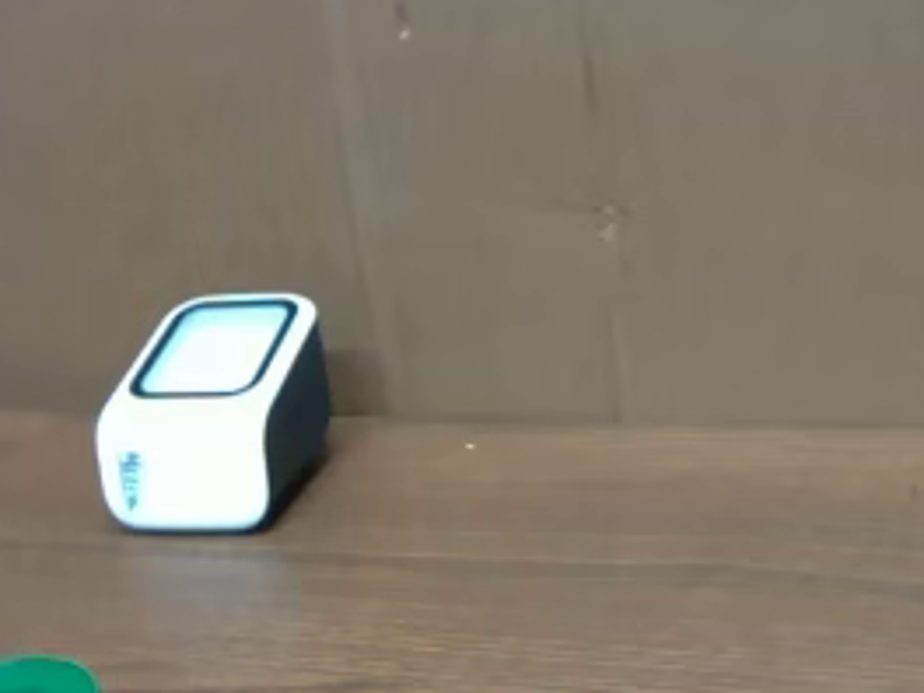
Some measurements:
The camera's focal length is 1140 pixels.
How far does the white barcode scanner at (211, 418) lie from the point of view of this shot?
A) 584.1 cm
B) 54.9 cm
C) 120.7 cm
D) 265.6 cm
B)
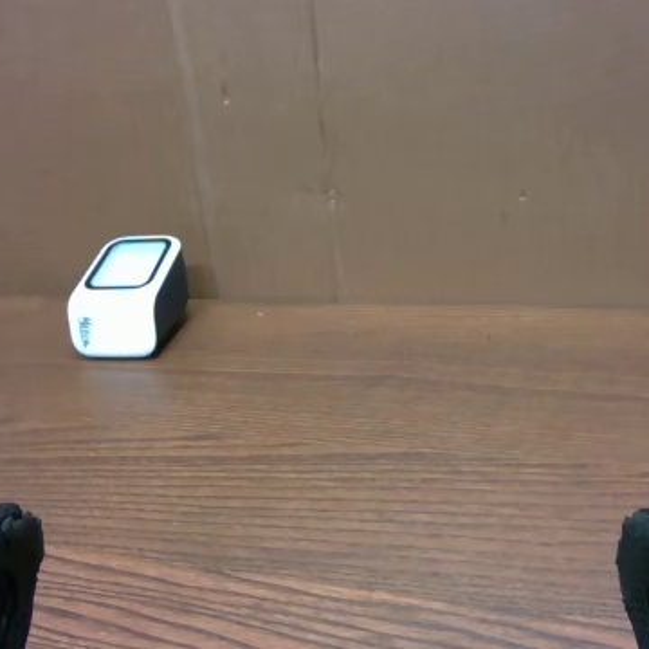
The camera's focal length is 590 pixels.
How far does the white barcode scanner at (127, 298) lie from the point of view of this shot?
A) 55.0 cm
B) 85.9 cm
A)
